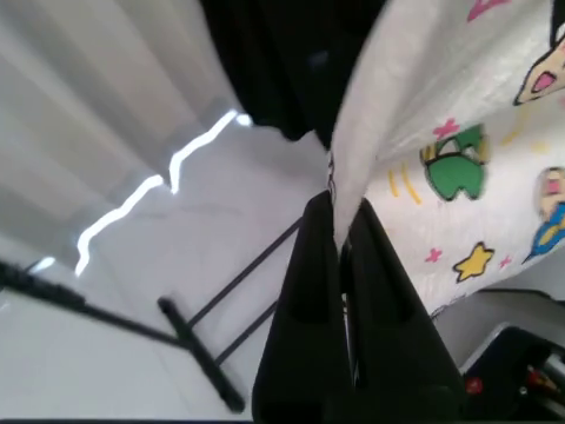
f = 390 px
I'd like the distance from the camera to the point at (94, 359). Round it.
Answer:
Approximately 116 cm.
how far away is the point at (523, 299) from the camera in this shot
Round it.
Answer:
Approximately 71 cm.
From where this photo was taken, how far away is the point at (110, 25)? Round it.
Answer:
Approximately 108 cm.
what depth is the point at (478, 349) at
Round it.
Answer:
Approximately 69 cm.
